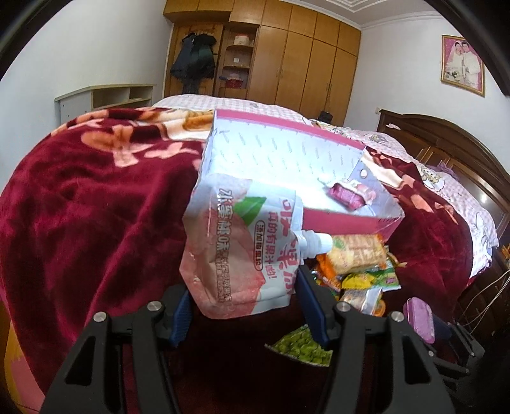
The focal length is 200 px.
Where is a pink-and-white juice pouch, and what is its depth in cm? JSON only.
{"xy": [242, 252], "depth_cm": 9.5}
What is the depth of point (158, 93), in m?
2.500
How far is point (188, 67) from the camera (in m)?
2.264
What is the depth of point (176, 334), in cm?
6.5
